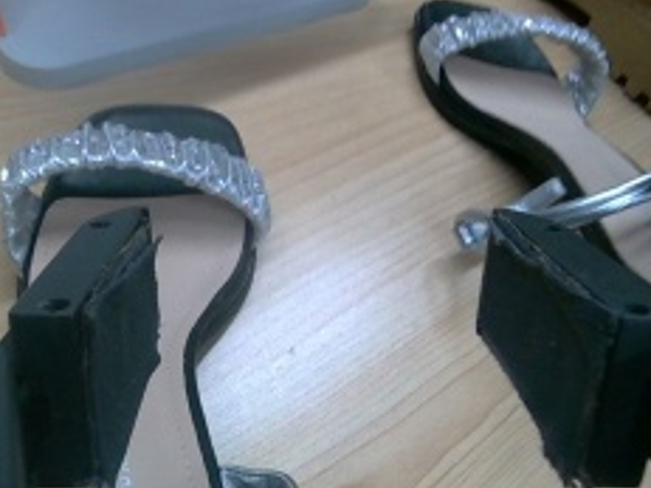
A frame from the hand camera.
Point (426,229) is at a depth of 294 mm.
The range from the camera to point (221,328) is 225 mm.
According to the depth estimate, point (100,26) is 303 mm from the camera.
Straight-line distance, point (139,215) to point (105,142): 122 mm.
